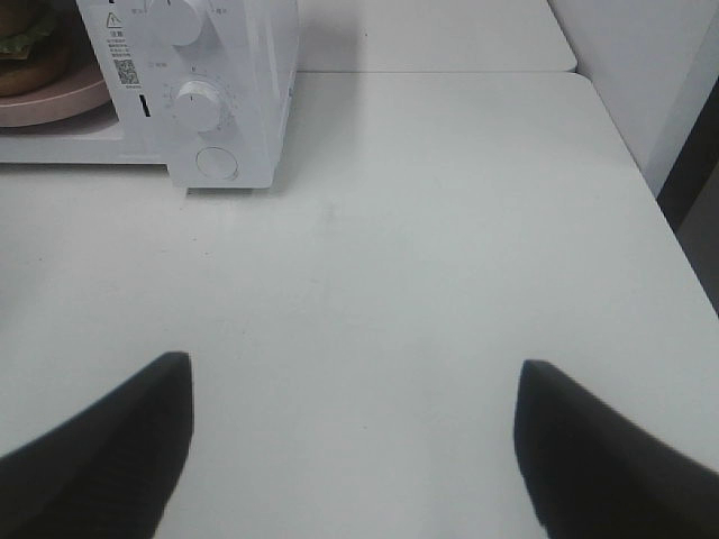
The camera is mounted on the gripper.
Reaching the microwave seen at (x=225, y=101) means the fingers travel 3.9in left, 0.8in up and 14.3in forward.
